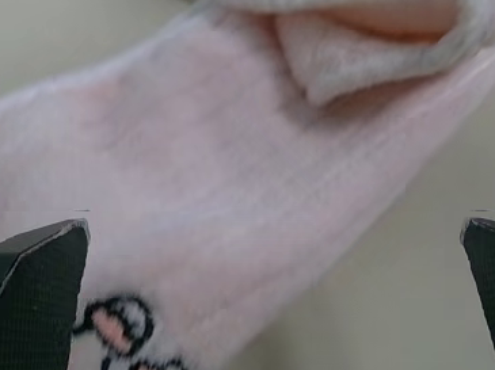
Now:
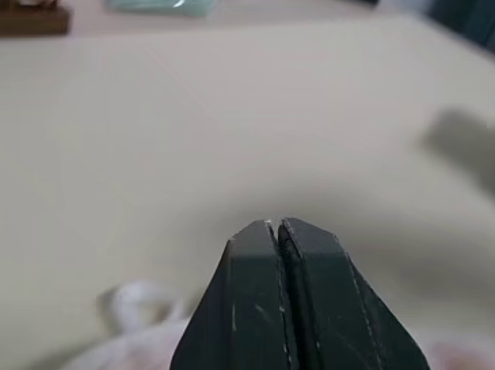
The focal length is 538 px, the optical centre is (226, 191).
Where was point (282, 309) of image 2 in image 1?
on the gripper
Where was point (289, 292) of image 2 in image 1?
on the gripper
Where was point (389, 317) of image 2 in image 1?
on the gripper
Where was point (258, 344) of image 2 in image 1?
on the gripper
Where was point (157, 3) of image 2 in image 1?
out of view
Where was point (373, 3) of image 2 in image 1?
out of view
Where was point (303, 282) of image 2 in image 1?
on the gripper
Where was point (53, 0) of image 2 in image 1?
out of view
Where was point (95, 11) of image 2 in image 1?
out of view
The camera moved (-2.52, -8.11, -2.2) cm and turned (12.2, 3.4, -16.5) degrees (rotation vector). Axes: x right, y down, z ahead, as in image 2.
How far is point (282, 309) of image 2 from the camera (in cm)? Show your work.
Match in image 1: it moves with the camera, so can't triangulate
Depth ≈ 6.9 cm
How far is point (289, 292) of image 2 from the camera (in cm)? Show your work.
Match in image 1: it moves with the camera, so can't triangulate
Depth ≈ 7.4 cm
